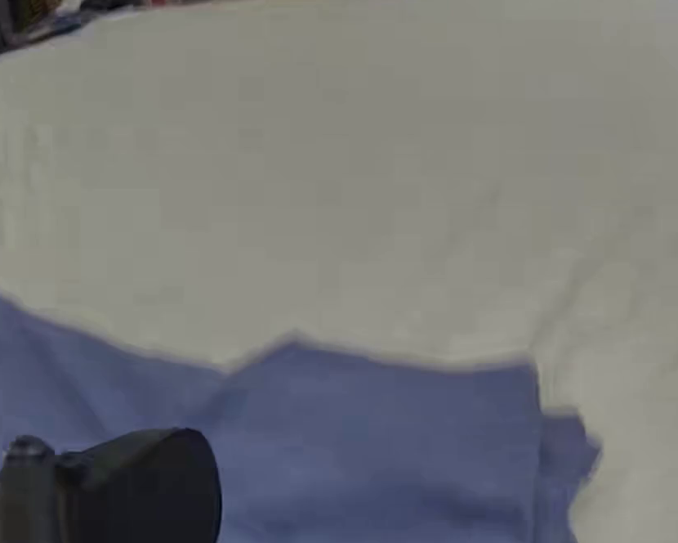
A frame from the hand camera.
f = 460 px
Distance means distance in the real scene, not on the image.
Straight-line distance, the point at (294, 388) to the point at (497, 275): 6.5 inches.
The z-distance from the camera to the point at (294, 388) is 11.7 inches.
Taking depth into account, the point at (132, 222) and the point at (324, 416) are 11.2 inches apart.
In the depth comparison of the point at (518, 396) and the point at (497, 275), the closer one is the point at (518, 396).
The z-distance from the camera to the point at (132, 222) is 17.4 inches.
